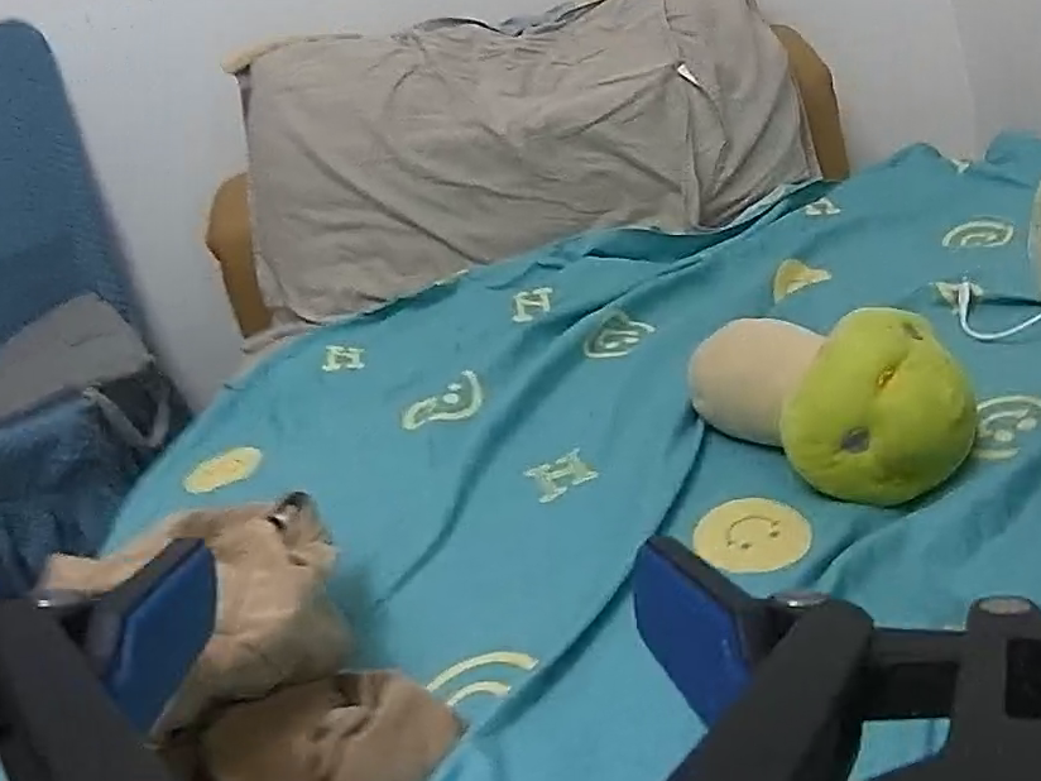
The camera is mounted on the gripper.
Prompt: Out of the green plush toy and the grey pillow at (x=403, y=161), which is bigger in real life? Return JSON.
Response: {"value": "grey pillow"}

Prompt: The grey pillow at (x=403, y=161) stays where it is. Does the green plush toy need to be moved left or right to reach it? Return JSON.
Response: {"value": "left"}

Prompt: Going by the picture alone, is the green plush toy up or down from the grey pillow at (x=403, y=161)? One word. Return JSON.
Response: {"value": "down"}

Prompt: To end up at the green plush toy, does the grey pillow at (x=403, y=161) have to move farther from the camera or closer to it? Return JSON.
Response: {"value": "closer"}

